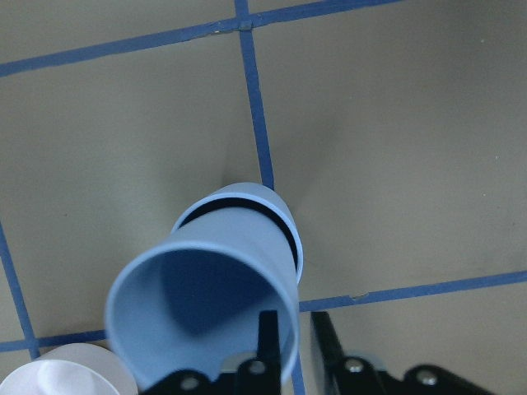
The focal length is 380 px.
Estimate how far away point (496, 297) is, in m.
0.32
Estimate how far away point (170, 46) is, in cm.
29.6
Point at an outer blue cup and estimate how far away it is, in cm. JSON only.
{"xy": [185, 304], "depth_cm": 18.8}
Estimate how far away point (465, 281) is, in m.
0.32
